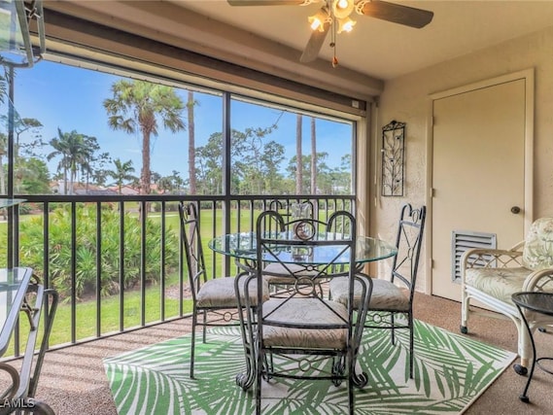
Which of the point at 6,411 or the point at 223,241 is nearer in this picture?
the point at 6,411

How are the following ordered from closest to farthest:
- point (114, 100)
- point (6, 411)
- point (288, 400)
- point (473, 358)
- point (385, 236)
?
point (6, 411)
point (288, 400)
point (473, 358)
point (114, 100)
point (385, 236)

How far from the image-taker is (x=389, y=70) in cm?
339

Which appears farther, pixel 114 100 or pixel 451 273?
pixel 451 273

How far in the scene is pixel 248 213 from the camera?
3.12 m

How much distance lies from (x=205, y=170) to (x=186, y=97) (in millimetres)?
667

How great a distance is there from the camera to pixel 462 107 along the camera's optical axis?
9.96 ft

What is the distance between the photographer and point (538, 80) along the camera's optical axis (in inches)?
101

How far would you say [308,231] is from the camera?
2.09 m

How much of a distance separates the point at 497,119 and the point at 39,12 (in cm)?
339

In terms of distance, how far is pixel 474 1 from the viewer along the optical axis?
7.16ft

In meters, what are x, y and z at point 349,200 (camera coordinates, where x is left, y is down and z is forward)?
(-0.92, -0.09, 3.83)

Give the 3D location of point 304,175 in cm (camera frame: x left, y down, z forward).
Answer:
(-33, -37, 353)

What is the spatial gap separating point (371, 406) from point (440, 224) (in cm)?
226

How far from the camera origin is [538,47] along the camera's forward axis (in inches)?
101

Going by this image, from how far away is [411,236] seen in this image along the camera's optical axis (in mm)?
3501

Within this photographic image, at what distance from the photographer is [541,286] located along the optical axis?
6.30 ft

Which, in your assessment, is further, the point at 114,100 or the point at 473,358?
the point at 114,100

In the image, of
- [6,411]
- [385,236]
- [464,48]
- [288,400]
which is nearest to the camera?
[6,411]

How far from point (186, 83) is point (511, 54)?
2.91m

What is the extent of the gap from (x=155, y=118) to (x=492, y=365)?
3.05 meters

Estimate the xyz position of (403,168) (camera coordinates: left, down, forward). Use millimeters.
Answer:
(-1477, -451, 3529)

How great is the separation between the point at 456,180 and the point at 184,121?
2728 millimetres
